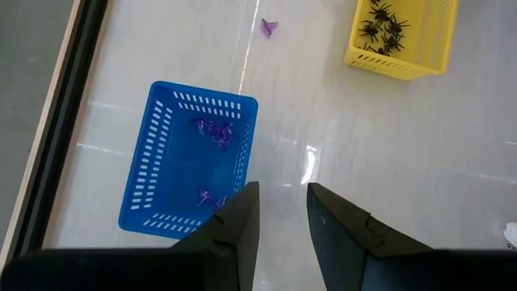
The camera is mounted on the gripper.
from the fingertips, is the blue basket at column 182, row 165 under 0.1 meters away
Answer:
No.
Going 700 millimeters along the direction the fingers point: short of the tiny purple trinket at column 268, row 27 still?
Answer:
No.
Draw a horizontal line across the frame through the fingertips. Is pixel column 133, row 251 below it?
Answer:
Yes.
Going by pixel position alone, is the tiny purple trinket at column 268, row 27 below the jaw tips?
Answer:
No.
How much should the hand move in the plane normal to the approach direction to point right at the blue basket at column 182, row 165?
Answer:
Left: 0.105 meters, then down: 0.071 meters.
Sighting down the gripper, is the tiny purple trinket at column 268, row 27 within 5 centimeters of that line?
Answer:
No.
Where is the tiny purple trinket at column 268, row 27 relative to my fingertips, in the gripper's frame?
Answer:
Left: 0.001 meters, then up: 0.088 meters, then forward: 0.282 meters.
